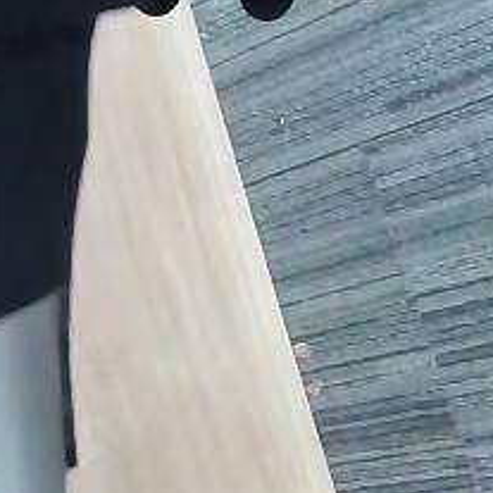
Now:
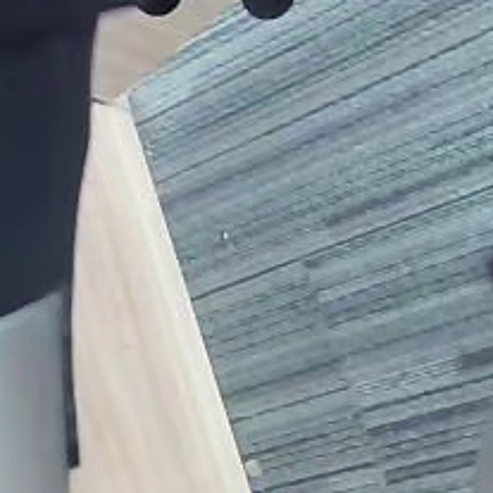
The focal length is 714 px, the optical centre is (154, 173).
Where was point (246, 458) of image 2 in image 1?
[295, 341]
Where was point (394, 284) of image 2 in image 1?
[457, 170]
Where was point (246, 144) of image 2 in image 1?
[307, 26]
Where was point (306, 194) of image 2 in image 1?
[368, 77]
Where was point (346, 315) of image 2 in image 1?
[405, 202]
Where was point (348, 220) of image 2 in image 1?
[413, 104]
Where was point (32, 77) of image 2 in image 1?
on the gripper
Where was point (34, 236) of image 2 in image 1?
on the gripper
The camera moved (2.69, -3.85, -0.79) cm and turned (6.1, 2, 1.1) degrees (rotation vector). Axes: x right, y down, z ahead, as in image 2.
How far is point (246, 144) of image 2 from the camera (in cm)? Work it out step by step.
Same point in image 1: (307, 26)
Lens distortion: small
With the camera's turn undone = (307, 26) rotated by (-6.1, -2, -1.1) degrees = (277, 102)
Disparity in y = 102 − 144 = -42 px
Pixels from centre = 102 − 173 = -71 px
Depth = (focal length × move down − pixels from centre × move ahead) / disparity = (714 × (-3.85) − (-71) × (-0.79)) / (-42) = (-2748.9 − 56.09) / (-42) = -2804.99 / (-42) = 66.8 cm
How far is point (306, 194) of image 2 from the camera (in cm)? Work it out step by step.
Same point in image 1: (368, 77)
Lens distortion: small
With the camera's turn undone = (368, 77) rotated by (-6.1, -2, -1.1) degrees = (338, 150)
Disparity in y = 150 − 194 = -44 px
Pixels from centre = 150 − 173 = -23 px
Depth = (focal length × move down − pixels from centre × move ahead) / disparity = (714 × (-3.85) − (-23) × (-0.79)) / (-44) = (-2748.9 − 18.17) / (-44) = -2767.07 / (-44) = 62.9 cm
